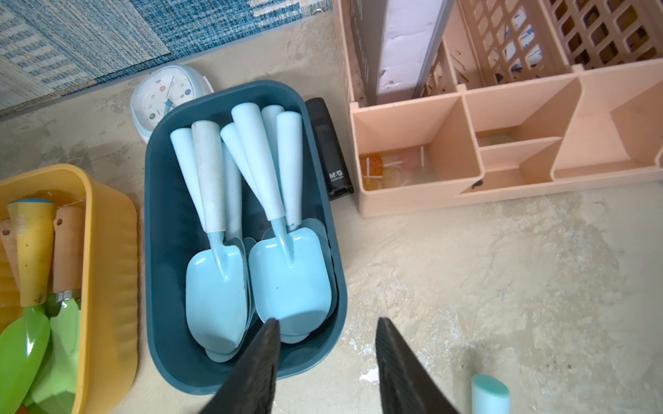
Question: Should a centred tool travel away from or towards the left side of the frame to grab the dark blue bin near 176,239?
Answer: Towards

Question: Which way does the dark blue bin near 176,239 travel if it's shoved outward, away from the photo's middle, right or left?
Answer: Left

